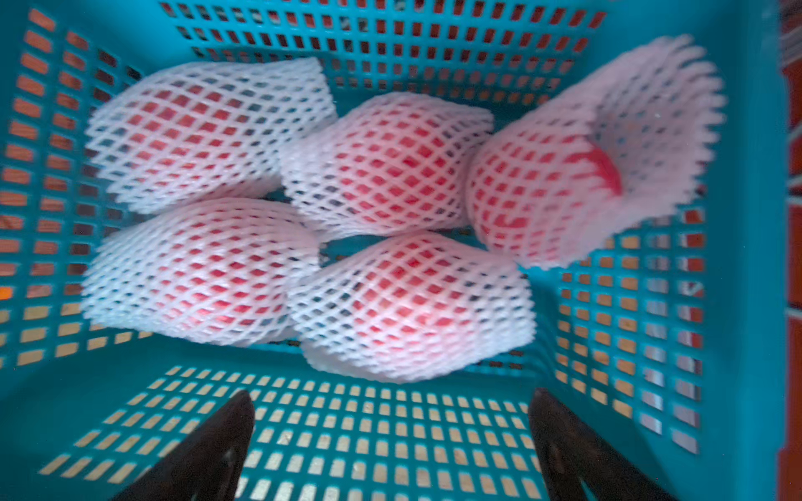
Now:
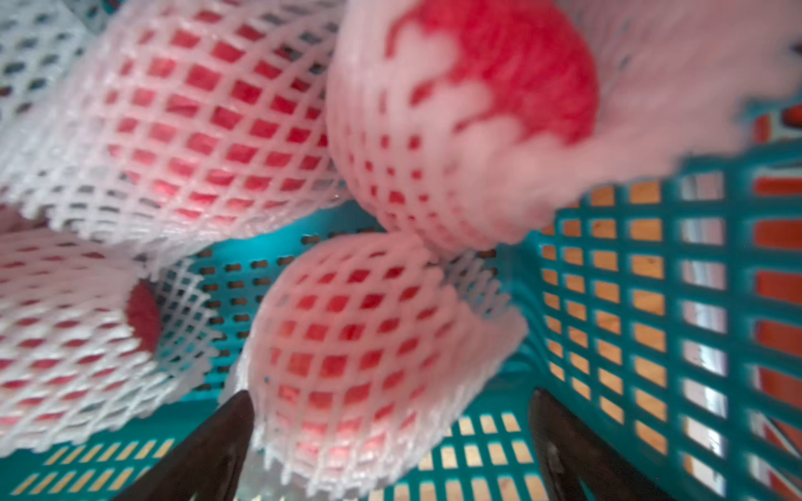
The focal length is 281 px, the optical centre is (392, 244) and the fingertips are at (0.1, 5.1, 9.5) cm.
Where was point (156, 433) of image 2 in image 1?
[253, 370]
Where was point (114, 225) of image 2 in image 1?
[326, 211]
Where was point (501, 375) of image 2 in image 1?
[514, 378]
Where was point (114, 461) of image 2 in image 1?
[225, 381]
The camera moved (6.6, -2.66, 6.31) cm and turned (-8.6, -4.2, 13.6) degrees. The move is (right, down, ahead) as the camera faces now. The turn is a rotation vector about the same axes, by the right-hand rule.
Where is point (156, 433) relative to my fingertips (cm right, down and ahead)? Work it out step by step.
Match in image 1: (253, 370)
Lens distortion: small
Corrected for the turn = (253, 370) rotated by (8.6, 4.2, -13.6) degrees = (310, 344)
Shift in x = 310 - 156 = 154 px
Pixels from centre = 310 - 392 = -82 px
Depth = (focal length * move right - pixels from centre * move ahead) / shift = (281 * 6.6 - (-82) * 6.31) / 154 = (1854.6 - (-517.42)) / 154 = 2372.02 / 154 = 15.4 cm
Right of the camera: about -13.0 cm
Down from the camera: about 9.7 cm
From the fingertips = (right, down, depth) - fingertips = (-13.0, 9.7, 15.4) - (0.1, 5.1, 9.5) = (-13.1, 4.6, 5.9) cm
Is that point where the fingertips would close? no
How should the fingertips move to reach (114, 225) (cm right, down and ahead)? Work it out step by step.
Match in image 1: (326, 211)
Lens distortion: small
Corrected for the turn = (326, 211) rotated by (8.6, 4.2, -13.6) degrees = (335, 183)
Shift in x = 335 - 114 = 221 px
Pixels from centre = 335 - 392 = -57 px
Depth = (focal length * move right - pixels from centre * move ahead) / shift = (281 * 6.6 - (-57) * 6.31) / 221 = (1854.6 - (-359.67)) / 221 = 2214.27 / 221 = 10.0 cm
Right of the camera = (x - centre x) * depth / focal length = (114 - 392) * 10.0 / 281 = -9.9 cm
Down from the camera = (y - centre y) * depth / focal length = (225 - 244) * 10.0 / 281 = -0.7 cm
From the fingertips = (right, down, depth) - fingertips = (-9.9, -0.7, 10.0) - (0.1, 5.1, 9.5) = (-10.0, -5.8, 0.5) cm
Is that point where the fingertips would close? no
